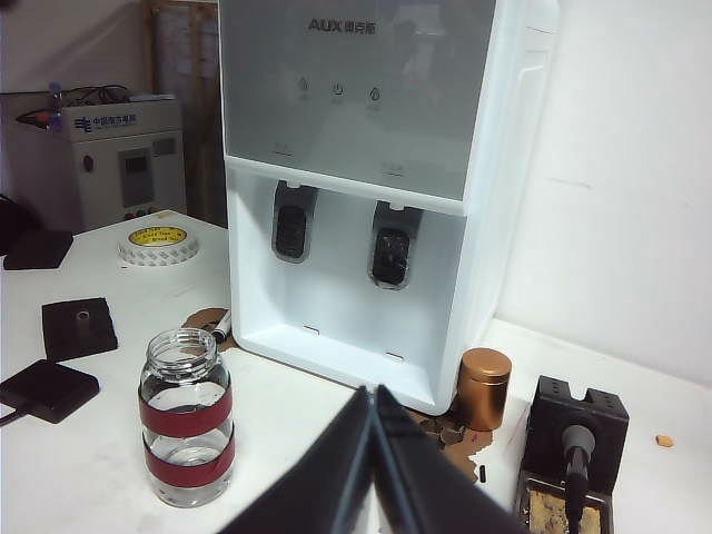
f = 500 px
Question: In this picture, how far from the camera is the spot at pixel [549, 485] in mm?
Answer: It's about 401 mm away.

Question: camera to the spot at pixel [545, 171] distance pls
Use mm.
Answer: It's roughly 581 mm from the lens.

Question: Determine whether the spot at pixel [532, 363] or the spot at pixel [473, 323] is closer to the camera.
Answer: Pretty sure it's the spot at pixel [473, 323].

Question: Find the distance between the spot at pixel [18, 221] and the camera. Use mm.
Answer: The camera is 1870 mm from the spot at pixel [18, 221].

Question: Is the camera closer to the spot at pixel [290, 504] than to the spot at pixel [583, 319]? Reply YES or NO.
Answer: YES

